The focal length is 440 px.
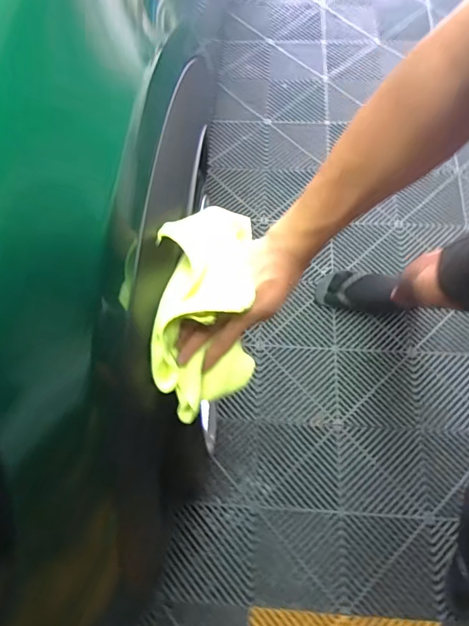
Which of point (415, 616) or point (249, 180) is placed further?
point (249, 180)

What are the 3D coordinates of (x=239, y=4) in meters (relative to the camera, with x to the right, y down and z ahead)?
(0.018, -1.165, 1.676)

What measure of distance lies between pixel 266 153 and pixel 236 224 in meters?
1.026

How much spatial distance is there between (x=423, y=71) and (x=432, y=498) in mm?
996

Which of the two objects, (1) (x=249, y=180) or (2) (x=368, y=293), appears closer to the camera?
(2) (x=368, y=293)

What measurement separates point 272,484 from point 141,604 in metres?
0.388

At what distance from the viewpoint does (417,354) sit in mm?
1176

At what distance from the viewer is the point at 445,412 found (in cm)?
111.4

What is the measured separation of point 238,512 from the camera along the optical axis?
1019mm

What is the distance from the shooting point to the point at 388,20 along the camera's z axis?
171.9cm

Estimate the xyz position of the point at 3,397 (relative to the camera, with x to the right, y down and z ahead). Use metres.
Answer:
(-0.301, 0.110, 0.562)

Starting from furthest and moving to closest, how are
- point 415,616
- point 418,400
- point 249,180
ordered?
point 249,180, point 418,400, point 415,616

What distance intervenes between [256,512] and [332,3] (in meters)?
1.871

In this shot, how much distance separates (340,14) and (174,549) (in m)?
1.931

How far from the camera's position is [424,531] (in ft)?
3.287

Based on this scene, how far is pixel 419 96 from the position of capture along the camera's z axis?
31.9 centimetres

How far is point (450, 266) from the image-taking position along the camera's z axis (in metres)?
0.609

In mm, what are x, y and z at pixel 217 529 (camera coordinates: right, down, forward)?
(-40, 506, 1008)

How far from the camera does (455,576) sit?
0.970 meters

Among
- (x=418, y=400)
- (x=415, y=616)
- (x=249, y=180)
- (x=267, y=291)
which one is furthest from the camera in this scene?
(x=249, y=180)

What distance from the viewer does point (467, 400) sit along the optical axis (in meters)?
1.124

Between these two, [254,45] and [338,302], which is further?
[254,45]

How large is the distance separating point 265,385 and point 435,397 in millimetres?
438
